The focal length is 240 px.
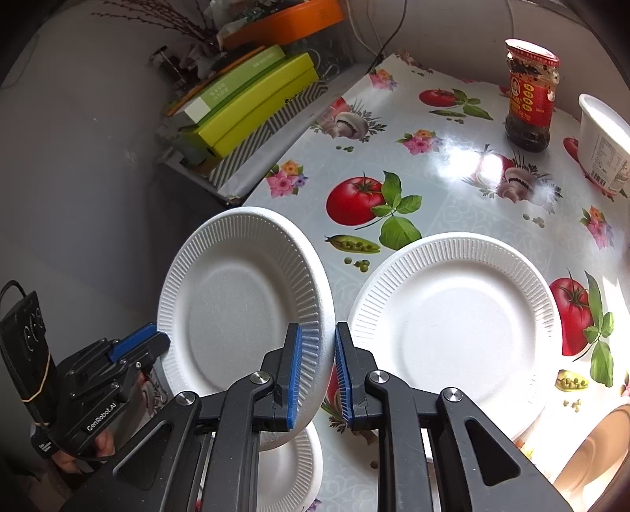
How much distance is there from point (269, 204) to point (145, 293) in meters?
1.05

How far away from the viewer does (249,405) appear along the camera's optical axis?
0.07 meters

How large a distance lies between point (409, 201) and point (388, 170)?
0.176 feet

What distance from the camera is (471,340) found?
5.79 inches

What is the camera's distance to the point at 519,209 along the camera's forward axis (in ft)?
0.55

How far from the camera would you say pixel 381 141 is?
0.28 m

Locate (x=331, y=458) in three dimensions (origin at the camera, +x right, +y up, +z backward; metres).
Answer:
(0.014, -0.155, -0.152)

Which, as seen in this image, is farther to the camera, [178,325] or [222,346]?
[178,325]

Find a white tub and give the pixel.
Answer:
(603,146)

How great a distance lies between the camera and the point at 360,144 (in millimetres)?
290

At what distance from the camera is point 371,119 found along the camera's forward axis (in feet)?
0.99

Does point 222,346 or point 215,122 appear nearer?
point 222,346

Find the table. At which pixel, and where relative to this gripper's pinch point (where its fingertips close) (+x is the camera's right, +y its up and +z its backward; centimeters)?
(394, 158), offset (9.4, 16.7, -12.8)

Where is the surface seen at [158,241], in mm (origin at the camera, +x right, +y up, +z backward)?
(-710, 119, -932)

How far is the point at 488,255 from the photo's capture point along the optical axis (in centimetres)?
16.0

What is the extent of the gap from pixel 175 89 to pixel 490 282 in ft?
3.38

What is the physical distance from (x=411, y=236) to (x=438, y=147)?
0.13 metres

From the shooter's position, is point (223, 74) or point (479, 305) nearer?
point (479, 305)

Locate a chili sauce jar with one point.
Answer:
(530,95)

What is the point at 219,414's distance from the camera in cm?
6.4
